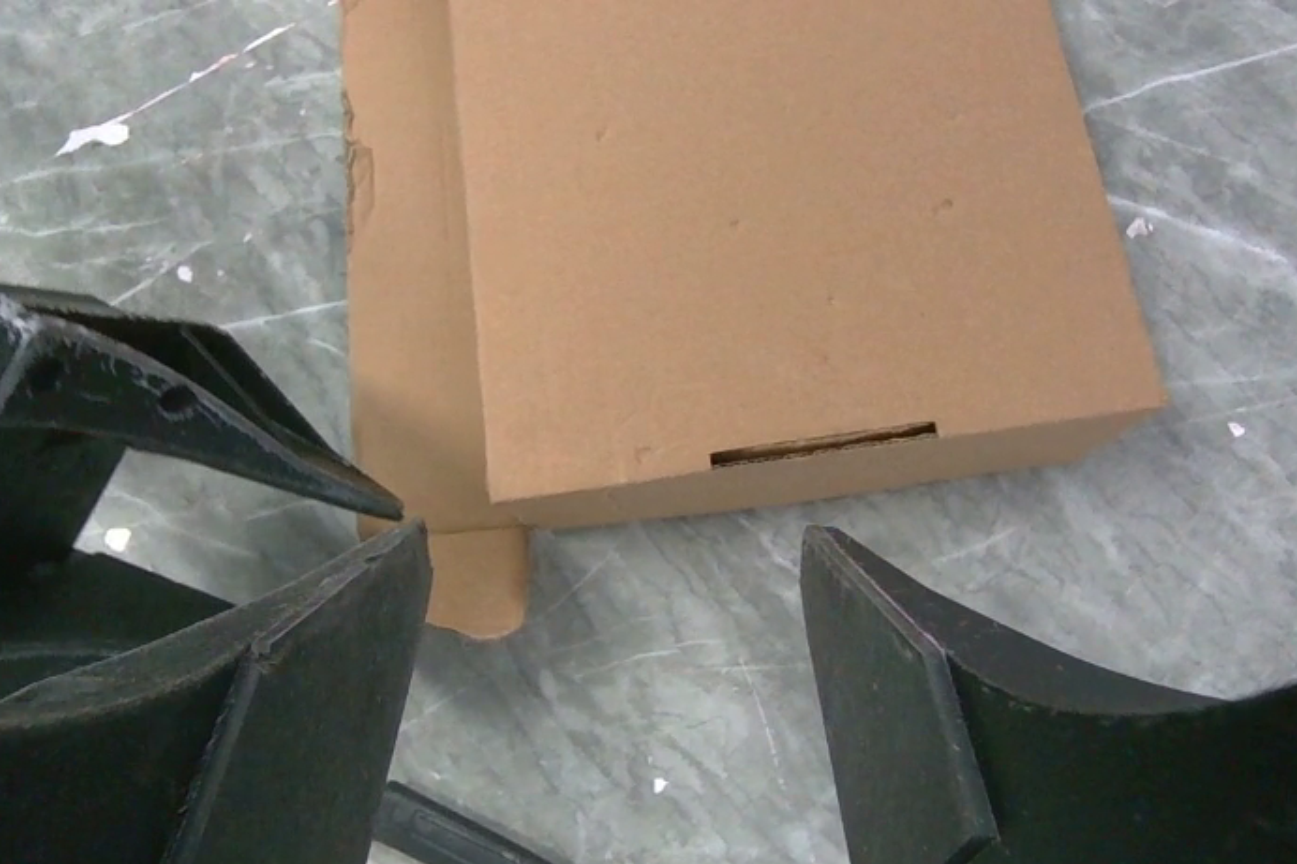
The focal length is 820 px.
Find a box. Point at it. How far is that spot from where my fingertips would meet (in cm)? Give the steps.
Where the fingertips would meet: pixel (614, 548), depth ≈ 14.9 cm
Box: pixel (739, 270), depth ≈ 23.0 cm
Ahead = object depth - fingertip depth = 23.0 - 14.9 = 8.1 cm
Right of the fingertips ≈ 3.2 cm
Down from the fingertips ≈ -6.8 cm
Straight-line distance = √(ahead² + right² + down²) = √(8.1² + 3.2² + (-6.8)²) = 11.0 cm
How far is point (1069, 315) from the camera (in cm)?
21.6
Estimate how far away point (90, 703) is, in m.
0.068
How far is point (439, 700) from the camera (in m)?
0.274
